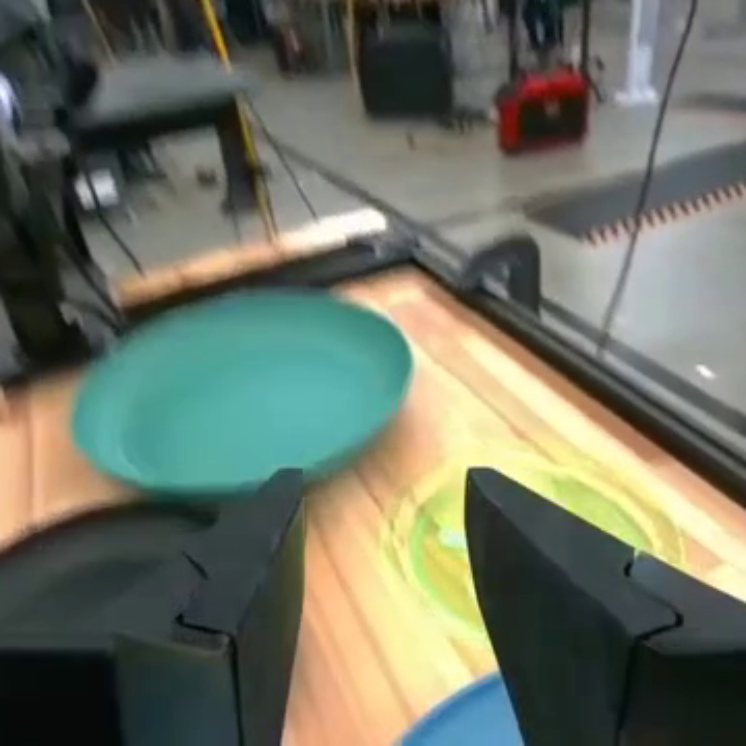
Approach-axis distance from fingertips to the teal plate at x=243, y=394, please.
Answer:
39.9 centimetres.
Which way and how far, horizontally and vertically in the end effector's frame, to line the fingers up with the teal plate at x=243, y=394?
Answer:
Left: 8.0 centimetres, down: 14.6 centimetres.
